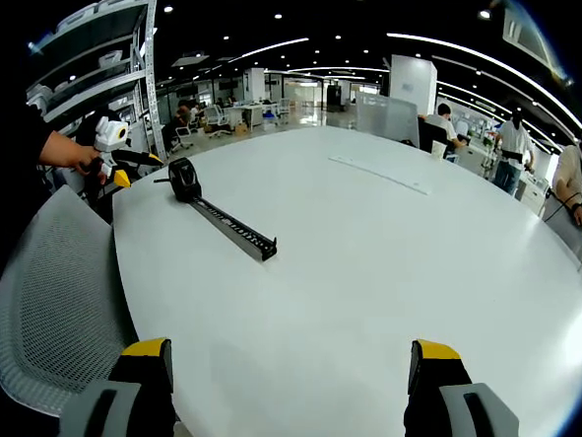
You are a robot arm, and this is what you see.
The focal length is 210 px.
The point at (241, 123) vs the point at (143, 229), which is nearer the lens?
(a) the point at (241, 123)
(b) the point at (143, 229)
(b)
How far away from the viewer does the point at (423, 90) sit?
(a) 268.9 cm
(b) 423.0 cm
(a)
please estimate depth for the point at (246, 85)
(a) 508.4 cm
(b) 140.3 cm
(c) 267.0 cm
(d) 967.8 cm
(a)
